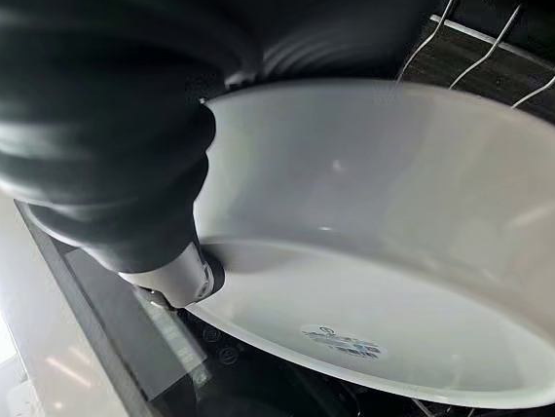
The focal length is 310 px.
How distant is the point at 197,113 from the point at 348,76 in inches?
1.74

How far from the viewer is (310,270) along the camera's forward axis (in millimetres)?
97

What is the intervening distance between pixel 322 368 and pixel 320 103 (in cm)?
18.9

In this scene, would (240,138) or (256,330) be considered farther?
(256,330)

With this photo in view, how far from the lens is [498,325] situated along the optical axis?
8.4 cm

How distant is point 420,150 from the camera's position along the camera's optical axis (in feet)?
0.252

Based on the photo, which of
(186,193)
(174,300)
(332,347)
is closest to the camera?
(186,193)

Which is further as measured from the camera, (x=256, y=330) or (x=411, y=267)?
(x=256, y=330)

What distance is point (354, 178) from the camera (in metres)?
0.081

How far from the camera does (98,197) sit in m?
0.058

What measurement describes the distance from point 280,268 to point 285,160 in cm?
3.8

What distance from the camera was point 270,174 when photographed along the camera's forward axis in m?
0.089

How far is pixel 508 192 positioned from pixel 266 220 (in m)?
0.061

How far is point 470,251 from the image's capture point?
0.078 meters

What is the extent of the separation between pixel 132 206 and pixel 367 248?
0.058 meters

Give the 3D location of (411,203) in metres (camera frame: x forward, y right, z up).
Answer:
(0.079, 0.034, 0.001)

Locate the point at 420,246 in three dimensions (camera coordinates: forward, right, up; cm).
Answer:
(7.8, 3.6, -1.0)

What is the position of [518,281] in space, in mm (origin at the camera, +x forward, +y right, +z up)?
(78, 60, -18)

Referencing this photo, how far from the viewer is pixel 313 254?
0.087m

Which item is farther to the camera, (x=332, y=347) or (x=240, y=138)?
(x=332, y=347)

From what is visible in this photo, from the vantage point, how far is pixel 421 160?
7.7 centimetres

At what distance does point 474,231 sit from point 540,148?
0.023m

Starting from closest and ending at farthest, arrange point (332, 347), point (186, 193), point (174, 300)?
point (186, 193) → point (174, 300) → point (332, 347)
